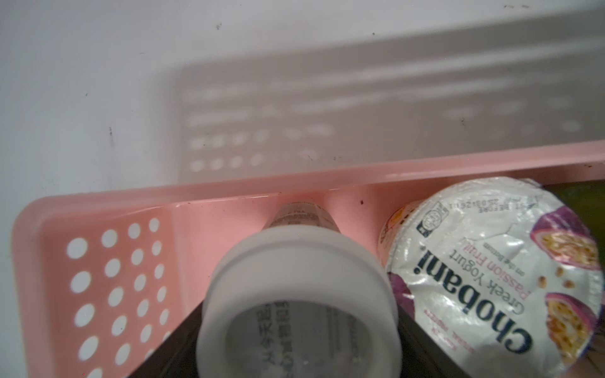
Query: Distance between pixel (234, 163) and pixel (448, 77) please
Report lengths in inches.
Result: Pixel (234, 163) and pixel (448, 77) sit about 6.5 inches from each other.
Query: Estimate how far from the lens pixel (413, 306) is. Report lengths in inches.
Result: Seen from the camera, pixel (413, 306) lies at a depth of 3.9 inches.
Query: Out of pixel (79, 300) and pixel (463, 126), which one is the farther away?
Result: Comparing how far pixel (79, 300) and pixel (463, 126) are from the camera, the farther is pixel (463, 126).
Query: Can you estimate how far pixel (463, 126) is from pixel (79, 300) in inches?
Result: In the real scene, pixel (79, 300) and pixel (463, 126) are separated by 9.7 inches, point to point.
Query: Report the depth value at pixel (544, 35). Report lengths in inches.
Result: Pixel (544, 35) lies at roughly 5.7 inches from the camera.
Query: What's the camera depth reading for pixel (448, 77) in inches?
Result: Relative to the camera, pixel (448, 77) sits at a depth of 5.9 inches.
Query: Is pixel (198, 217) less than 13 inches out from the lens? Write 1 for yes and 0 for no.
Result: 1
